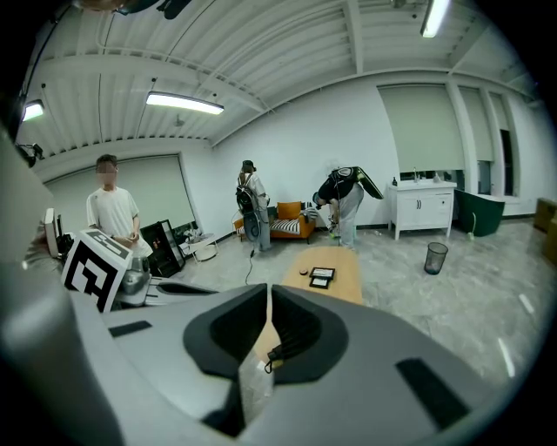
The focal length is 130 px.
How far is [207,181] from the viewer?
310.1cm

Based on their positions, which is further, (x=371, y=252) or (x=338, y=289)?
(x=371, y=252)

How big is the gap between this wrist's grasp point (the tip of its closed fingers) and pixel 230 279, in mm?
1818

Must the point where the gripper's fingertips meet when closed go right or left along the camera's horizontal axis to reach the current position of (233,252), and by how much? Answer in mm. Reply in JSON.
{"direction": "left", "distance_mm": 781}

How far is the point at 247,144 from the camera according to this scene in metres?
2.655

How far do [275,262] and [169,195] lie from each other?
8.855 feet

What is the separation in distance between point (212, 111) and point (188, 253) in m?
2.751

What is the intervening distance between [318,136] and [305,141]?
0.812ft

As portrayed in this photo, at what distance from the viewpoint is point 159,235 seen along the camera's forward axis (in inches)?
78.04

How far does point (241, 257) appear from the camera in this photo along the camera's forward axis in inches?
87.82

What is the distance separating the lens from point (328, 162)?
1.911 metres

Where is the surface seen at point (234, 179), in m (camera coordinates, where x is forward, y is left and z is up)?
(3.121, 0.965, 1.100)

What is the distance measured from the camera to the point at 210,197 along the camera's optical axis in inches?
124.46

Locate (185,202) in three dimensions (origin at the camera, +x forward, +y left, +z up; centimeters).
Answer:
(279.6, 208.8, 49.3)

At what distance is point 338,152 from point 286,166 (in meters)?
0.982

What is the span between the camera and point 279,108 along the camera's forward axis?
2.071 meters

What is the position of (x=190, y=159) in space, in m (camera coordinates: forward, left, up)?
(2.683, 1.995, 1.521)

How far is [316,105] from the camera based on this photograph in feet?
5.831

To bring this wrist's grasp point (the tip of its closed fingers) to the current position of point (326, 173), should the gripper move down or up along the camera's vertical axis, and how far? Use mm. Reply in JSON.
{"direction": "up", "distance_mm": 842}

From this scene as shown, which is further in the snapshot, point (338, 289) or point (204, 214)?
point (204, 214)

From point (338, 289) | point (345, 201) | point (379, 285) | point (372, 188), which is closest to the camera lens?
point (338, 289)

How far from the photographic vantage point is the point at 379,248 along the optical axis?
4.760ft

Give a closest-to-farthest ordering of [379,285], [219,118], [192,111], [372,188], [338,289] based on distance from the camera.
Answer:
[338,289]
[379,285]
[372,188]
[192,111]
[219,118]

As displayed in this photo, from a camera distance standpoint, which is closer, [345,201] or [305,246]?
[345,201]

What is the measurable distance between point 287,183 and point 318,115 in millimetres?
1362

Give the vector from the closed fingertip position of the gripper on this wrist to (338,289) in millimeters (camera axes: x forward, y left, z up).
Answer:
(526, -366, -311)

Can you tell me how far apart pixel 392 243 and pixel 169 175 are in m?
4.332
